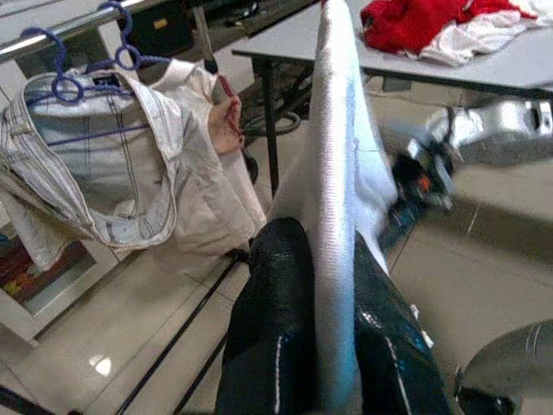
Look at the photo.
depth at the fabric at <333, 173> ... 6.7 cm.
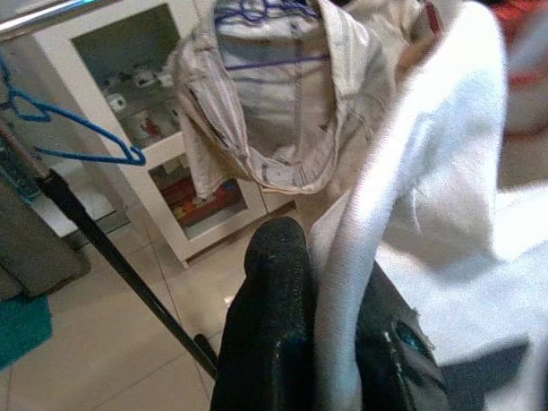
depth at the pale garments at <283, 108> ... 65.1 cm.
